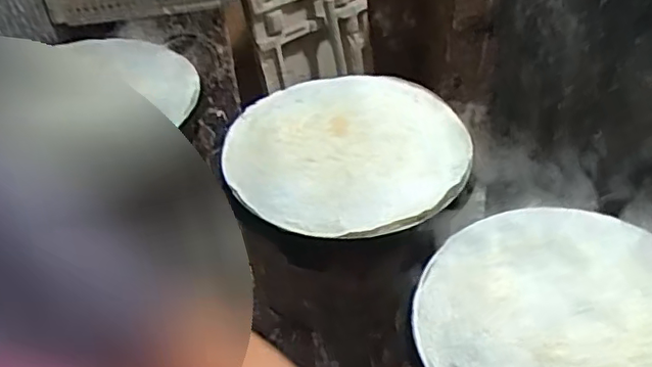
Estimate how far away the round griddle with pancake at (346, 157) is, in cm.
99.8
